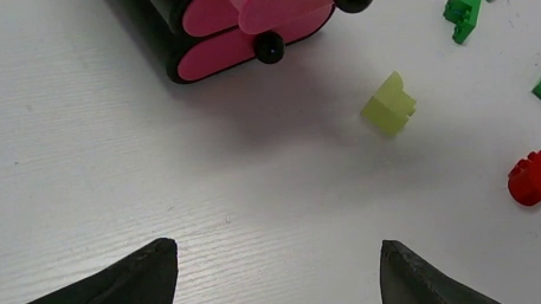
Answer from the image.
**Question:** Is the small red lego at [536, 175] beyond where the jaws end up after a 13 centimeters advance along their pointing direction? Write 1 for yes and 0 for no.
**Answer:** 1

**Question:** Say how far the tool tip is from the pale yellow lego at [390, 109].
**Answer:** roughly 33.7 centimeters

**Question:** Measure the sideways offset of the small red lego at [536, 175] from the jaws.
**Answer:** Estimate: 25.3 centimeters to the right.

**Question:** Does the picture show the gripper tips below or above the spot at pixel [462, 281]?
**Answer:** In the picture, the gripper tips are above the spot at pixel [462, 281].

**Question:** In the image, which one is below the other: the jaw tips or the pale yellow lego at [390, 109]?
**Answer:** The jaw tips appear below the pale yellow lego at [390, 109] in the image.

